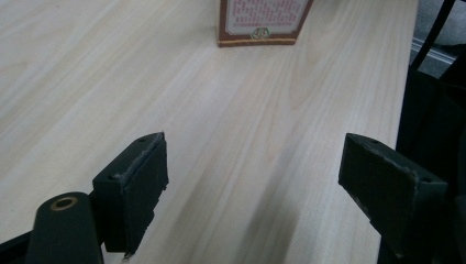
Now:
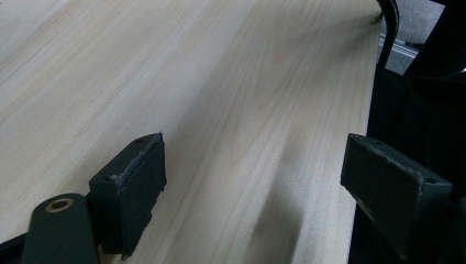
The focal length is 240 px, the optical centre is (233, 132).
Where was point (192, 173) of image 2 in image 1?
[231, 167]
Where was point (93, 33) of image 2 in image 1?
[138, 34]
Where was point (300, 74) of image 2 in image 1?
[332, 76]
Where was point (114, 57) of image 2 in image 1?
[157, 57]
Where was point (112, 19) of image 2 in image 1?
[154, 21]
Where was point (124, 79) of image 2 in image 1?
[167, 78]
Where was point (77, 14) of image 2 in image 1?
[123, 17]
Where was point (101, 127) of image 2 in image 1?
[147, 121]
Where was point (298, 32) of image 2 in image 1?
[330, 35]
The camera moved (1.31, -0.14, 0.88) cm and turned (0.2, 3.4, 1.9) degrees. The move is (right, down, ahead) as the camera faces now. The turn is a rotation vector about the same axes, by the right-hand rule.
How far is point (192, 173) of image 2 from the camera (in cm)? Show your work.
In image 1: (231, 167)
Lens distortion: small
Without the rotation = (231, 167) rotated by (-0.2, -3.4, -1.9) degrees = (218, 168)
Disparity in x = 218 - 192 = 26 px
Pixels from centre = 218 - 233 = -15 px
Depth = (focal length · move right - pixels from centre · move ahead) / disparity = (240 · 1.31 - (-15) · 0.88) / 26 = (314.4 - (-13.2)) / 26 = 327.6 / 26 = 12.6 cm
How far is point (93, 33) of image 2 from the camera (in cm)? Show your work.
In image 1: (138, 34)
Lens distortion: small
Without the rotation = (138, 34) rotated by (-0.2, -3.4, -1.9) degrees = (118, 36)
Disparity in x = 118 - 93 = 25 px
Pixels from centre = 118 - 233 = -115 px
Depth = (focal length · move right - pixels from centre · move ahead) / disparity = (240 · 1.31 - (-115) · 0.88) / 25 = (314.4 - (-101.2)) / 25 = 415.6 / 25 = 16.6 cm
